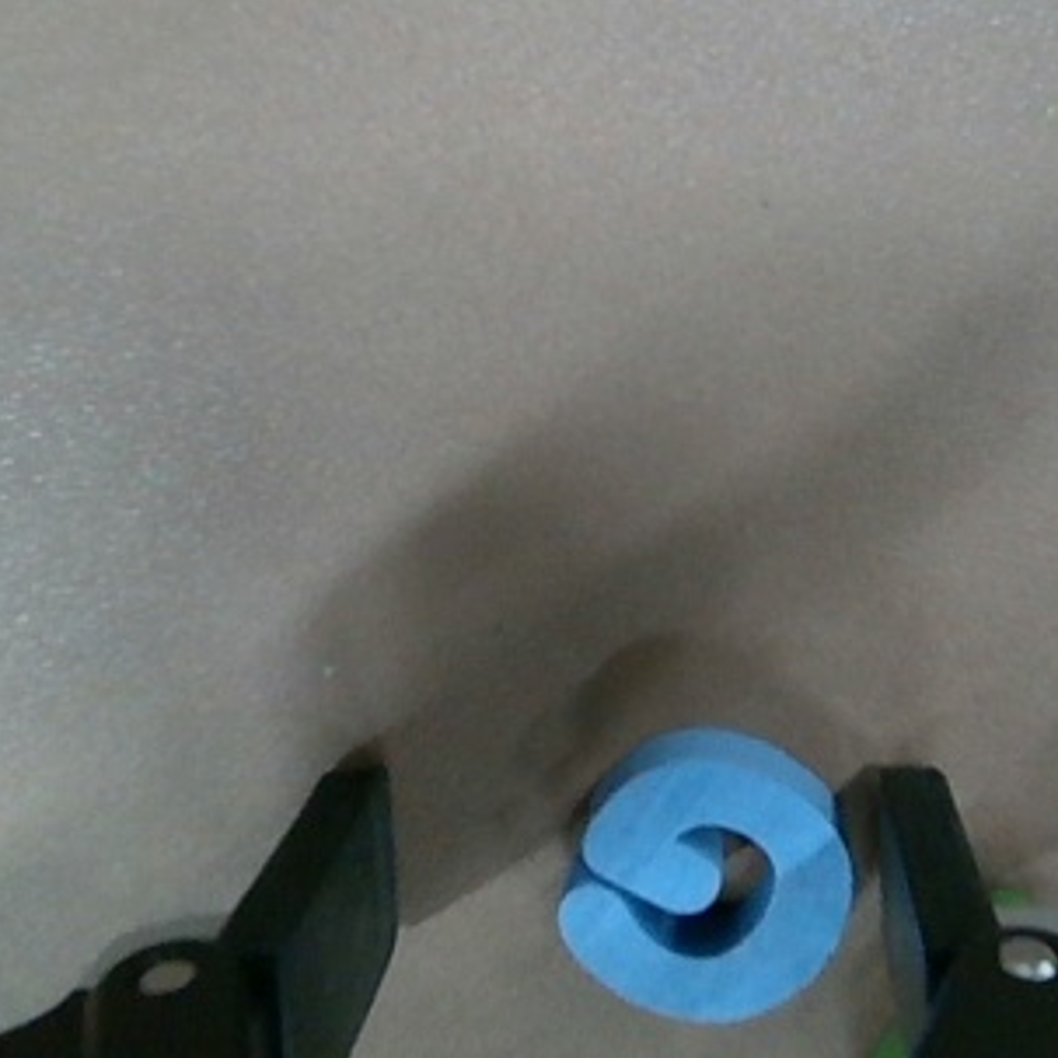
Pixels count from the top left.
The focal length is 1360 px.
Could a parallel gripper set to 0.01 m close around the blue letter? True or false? False.
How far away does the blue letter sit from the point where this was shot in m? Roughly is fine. About 0.15 m.
